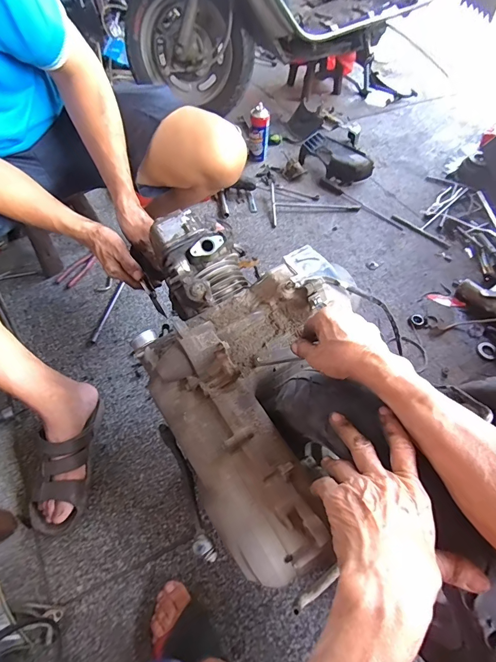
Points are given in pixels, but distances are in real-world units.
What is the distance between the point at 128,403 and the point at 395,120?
161.7cm

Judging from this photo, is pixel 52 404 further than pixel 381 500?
Yes

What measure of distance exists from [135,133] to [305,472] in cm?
65.0

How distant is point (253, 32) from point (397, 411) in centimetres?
147.6

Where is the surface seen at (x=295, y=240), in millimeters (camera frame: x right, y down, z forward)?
(143, -273, 1108)

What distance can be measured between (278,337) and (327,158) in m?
0.986

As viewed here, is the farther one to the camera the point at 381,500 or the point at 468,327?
the point at 468,327

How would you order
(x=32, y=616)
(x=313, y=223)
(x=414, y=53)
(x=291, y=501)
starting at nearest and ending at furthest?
(x=291, y=501), (x=32, y=616), (x=313, y=223), (x=414, y=53)

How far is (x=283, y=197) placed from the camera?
1226 millimetres

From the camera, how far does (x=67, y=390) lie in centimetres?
68.2

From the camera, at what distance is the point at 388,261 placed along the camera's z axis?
1091 millimetres

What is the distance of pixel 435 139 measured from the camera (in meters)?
1.513

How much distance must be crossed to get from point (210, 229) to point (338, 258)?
56.8 centimetres

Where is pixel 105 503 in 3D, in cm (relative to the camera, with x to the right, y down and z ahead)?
(-25.7, 31.0, 66.2)

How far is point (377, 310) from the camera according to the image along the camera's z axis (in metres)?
0.938

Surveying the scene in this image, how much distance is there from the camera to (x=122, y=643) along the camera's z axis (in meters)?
0.554

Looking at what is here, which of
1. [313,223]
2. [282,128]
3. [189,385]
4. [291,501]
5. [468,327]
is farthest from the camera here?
[282,128]

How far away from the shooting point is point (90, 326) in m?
0.891

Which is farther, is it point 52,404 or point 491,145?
point 491,145

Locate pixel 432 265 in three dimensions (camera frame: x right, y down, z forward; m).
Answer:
(0.536, -0.189, 1.070)

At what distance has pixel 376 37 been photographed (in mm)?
1517

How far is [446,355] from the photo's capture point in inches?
34.36

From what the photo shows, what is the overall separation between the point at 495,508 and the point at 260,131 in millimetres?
1297
